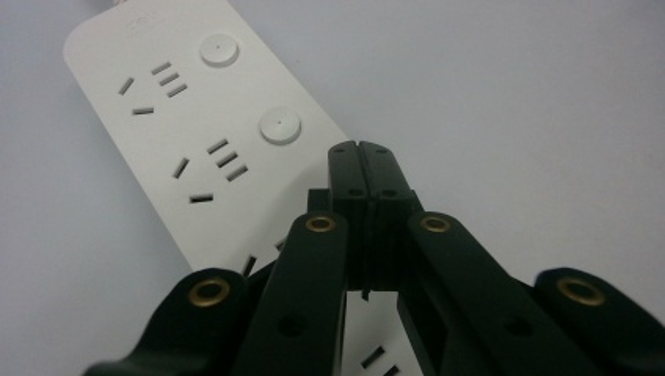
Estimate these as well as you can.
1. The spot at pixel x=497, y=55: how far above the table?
0.0 in
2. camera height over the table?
5.4 in
